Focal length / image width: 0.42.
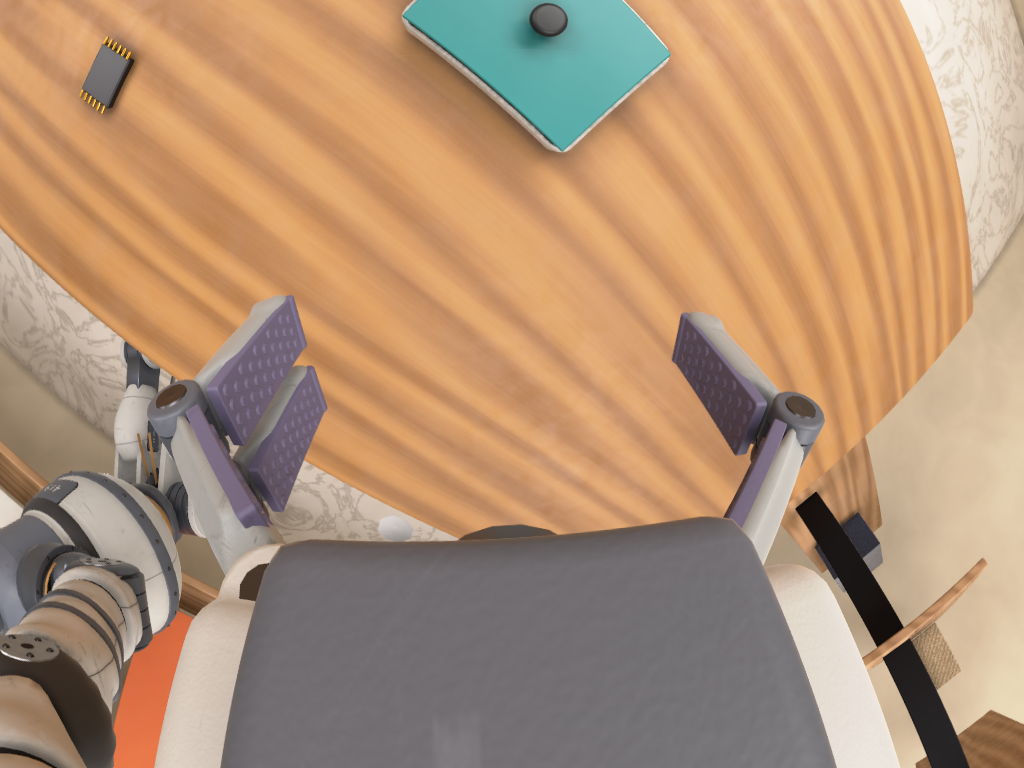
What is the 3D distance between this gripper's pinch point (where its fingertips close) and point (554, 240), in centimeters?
19.5

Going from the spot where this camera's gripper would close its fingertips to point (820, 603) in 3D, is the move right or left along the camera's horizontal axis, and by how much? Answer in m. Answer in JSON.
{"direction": "right", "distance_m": 0.041}

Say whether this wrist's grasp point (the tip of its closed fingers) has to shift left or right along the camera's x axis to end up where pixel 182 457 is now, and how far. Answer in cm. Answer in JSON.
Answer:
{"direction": "left", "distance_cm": 5.9}

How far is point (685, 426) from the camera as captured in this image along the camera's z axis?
421 mm

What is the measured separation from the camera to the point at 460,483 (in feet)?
1.402

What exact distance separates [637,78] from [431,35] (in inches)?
5.07

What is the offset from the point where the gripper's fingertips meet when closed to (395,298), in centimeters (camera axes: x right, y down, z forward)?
(-8.2, -5.2, 17.8)

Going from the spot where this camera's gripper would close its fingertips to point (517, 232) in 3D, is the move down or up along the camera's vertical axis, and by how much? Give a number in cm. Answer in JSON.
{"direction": "up", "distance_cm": 9.6}

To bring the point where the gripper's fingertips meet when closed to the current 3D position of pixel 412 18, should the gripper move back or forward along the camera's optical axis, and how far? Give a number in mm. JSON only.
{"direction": "forward", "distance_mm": 47}

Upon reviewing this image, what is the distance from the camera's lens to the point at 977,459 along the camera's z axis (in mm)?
1064

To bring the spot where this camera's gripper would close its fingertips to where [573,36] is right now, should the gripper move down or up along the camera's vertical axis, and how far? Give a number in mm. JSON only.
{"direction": "up", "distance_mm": 196}

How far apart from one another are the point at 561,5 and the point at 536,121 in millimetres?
80

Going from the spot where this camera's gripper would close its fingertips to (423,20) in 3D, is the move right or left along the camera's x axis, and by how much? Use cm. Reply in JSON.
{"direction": "left", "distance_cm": 4.6}

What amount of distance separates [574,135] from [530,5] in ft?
0.295

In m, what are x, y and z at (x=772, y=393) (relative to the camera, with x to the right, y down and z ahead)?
(0.066, 0.002, 0.094)

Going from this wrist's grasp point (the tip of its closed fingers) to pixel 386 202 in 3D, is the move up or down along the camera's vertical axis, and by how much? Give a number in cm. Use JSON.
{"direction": "up", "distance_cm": 11.3}

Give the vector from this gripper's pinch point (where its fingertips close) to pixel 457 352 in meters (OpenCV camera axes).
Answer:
(-0.038, -0.013, 0.211)

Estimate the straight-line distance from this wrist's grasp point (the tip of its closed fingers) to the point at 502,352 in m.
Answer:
0.216

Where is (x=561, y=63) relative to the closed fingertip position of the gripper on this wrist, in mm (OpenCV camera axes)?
(35, -180, 73)

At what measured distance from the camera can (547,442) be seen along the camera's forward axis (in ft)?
1.341
